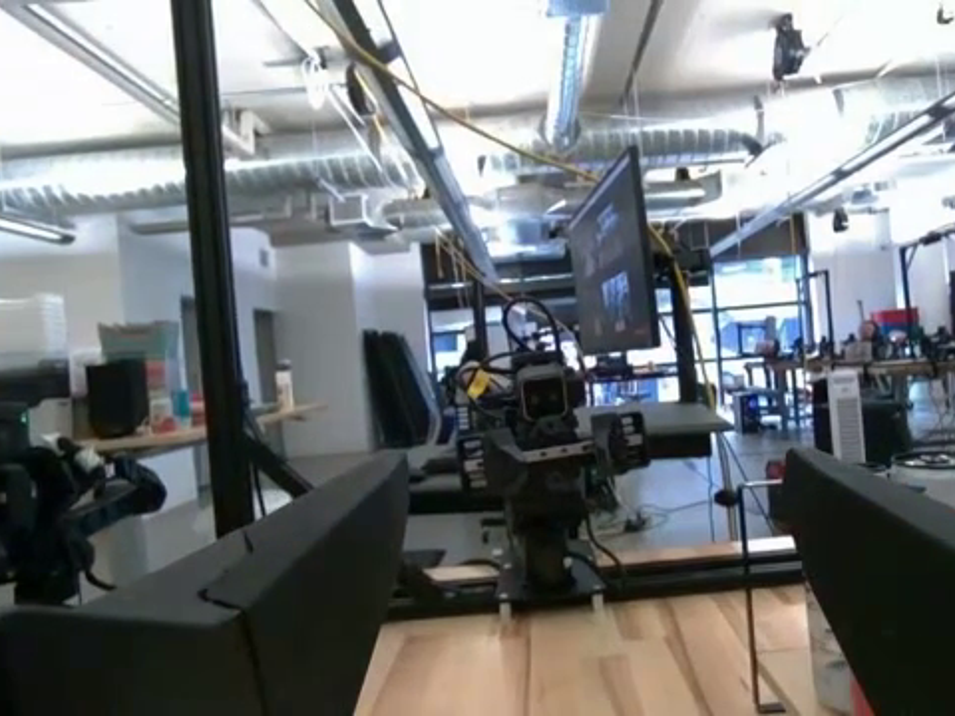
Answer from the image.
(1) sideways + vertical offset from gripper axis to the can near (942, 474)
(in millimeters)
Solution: It's 251 mm to the right and 161 mm down in the gripper's frame.
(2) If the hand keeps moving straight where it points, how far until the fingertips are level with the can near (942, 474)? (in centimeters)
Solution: Roughly 27.1 cm ahead of the tips.
